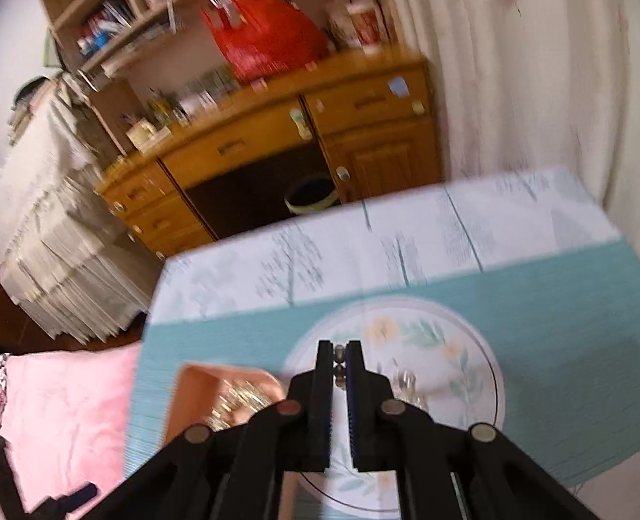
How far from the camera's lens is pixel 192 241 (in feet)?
3.593

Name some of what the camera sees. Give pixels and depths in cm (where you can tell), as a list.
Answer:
- pearl necklace (407, 382)
- small bin (312, 198): 121.7 cm

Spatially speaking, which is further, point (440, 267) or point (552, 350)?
point (440, 267)

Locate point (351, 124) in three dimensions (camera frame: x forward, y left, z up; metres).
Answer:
(0.761, -0.082, 0.377)

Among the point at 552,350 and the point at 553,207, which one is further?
the point at 553,207

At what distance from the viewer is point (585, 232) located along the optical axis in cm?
24.3

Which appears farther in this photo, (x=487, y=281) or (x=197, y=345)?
(x=197, y=345)

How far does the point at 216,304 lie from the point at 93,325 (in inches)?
59.30

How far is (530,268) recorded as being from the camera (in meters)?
0.249

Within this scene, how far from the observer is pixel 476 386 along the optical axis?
8.03 inches

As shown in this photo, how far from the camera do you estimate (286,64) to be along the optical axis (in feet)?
2.529

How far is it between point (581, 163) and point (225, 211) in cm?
114.6

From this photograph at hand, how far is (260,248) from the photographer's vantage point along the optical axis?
1.318 feet

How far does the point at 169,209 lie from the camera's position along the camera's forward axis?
970 mm

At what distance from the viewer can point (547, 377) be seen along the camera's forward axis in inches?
7.11

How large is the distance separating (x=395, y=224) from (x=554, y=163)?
0.318 m

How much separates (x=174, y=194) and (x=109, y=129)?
508 millimetres

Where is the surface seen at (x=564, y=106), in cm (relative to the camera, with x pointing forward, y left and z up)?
(27.9, -35.5, 23.5)
